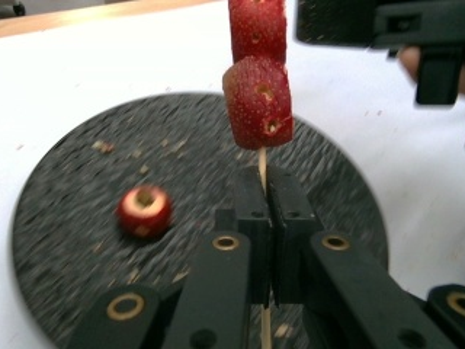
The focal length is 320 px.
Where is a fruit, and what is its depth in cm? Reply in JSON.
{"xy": [256, 83], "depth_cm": 8.2}
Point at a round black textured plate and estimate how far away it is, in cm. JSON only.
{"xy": [176, 153], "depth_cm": 22.4}
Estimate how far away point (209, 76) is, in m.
0.322
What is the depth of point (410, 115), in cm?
31.8
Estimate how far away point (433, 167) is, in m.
0.266
